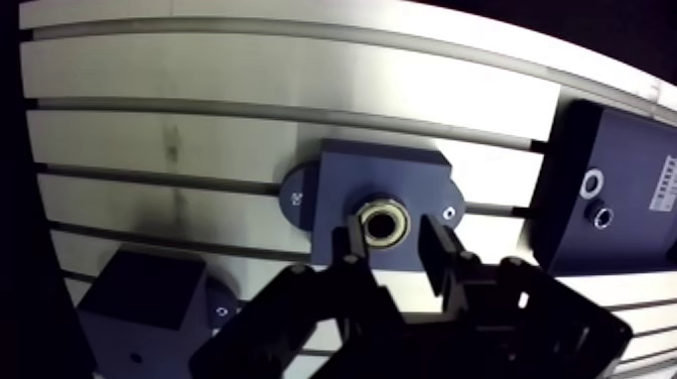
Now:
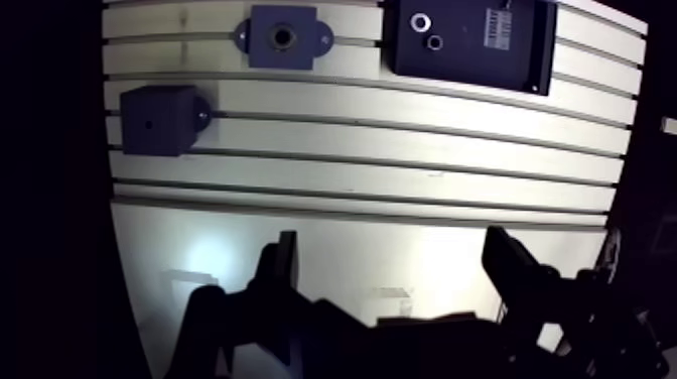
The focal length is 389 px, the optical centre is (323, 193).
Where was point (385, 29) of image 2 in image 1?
[537, 190]
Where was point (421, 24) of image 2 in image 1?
[592, 186]
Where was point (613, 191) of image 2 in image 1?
out of view
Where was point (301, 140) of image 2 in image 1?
hidden
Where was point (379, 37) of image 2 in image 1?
[527, 203]
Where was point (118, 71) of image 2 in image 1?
[70, 220]
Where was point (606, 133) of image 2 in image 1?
out of view
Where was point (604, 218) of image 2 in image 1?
out of view
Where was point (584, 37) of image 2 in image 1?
out of view
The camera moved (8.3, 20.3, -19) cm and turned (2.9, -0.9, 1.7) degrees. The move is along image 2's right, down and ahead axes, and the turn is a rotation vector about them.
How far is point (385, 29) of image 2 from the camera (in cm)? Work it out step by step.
In image 1: (537, 190)
Lens distortion: too large to triangulate
Depth by eye: about 43.6 cm
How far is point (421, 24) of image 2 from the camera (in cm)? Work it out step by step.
In image 1: (592, 186)
Lens distortion: too large to triangulate
Depth by eye: about 42.1 cm
